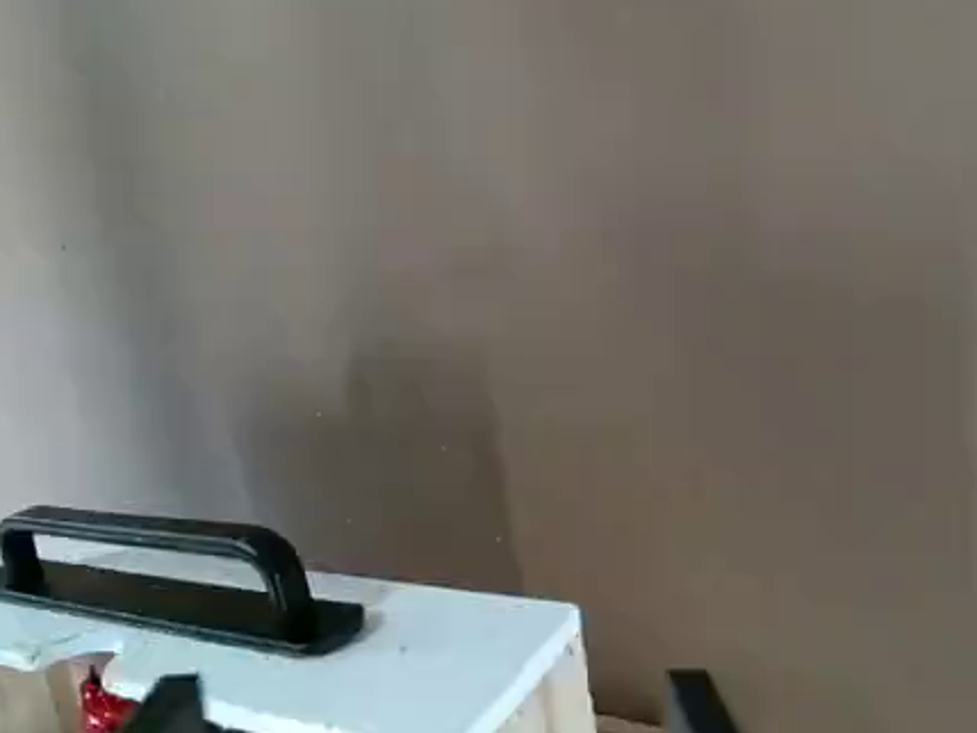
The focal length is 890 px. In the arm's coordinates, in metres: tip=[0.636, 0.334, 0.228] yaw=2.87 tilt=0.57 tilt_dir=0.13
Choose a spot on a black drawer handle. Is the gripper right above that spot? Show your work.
Black drawer handle: pixel (283, 618)
Spot straight below the gripper: (764, 355)
Offset right in the picture ≈ -0.107 m
Offset up in the picture ≈ -0.060 m
Picture right, in the arm's axes = (cos(yaw), sin(yaw)) = (cos(2.87), sin(2.87)) = (-0.963, 0.268)
Picture up, in the arm's axes = (-sin(yaw), cos(yaw)) = (-0.268, -0.963)
Move = offset right × picture right + offset up × picture up = -0.107 × (-0.963, 0.268) + (-0.060) × (-0.268, -0.963) = (0.119, 0.029) m
Goal = tip + move = (0.636, 0.334) + (0.119, 0.029) = (0.755, 0.363) m
Length of the move = √(0.119² + 0.029²) = 0.122 m
Lined up (within 0.02 m)? 0.122 ≥ 0.02, so no
